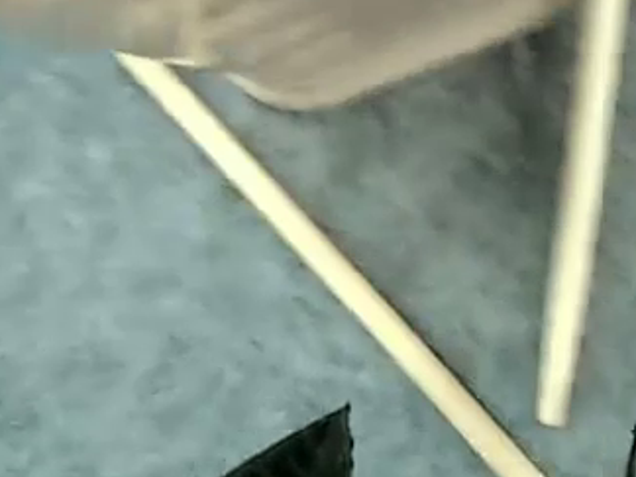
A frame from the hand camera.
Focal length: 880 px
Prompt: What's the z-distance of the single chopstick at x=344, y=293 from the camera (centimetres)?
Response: approximately 15.9 centimetres

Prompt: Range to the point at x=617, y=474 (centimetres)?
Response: approximately 15.1 centimetres

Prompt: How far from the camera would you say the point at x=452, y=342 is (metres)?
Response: approximately 0.157 metres

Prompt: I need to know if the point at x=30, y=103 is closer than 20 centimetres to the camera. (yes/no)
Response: yes

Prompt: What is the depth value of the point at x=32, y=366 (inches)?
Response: approximately 6.9 inches

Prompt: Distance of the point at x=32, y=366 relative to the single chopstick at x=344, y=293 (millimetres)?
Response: approximately 64 millimetres

